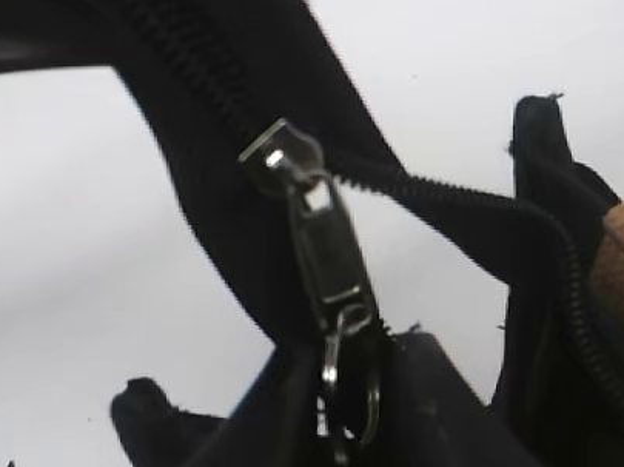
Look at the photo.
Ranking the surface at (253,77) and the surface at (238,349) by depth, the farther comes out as the surface at (238,349).
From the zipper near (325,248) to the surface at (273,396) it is 0.9 inches.
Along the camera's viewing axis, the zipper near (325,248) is 4.3 inches out.
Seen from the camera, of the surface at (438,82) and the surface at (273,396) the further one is the surface at (438,82).
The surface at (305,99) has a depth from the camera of 4.3 inches.
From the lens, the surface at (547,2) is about 17.4 inches away.
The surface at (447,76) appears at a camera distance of 17.1 inches.
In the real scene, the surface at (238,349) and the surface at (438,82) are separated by 7.5 inches, point to point.
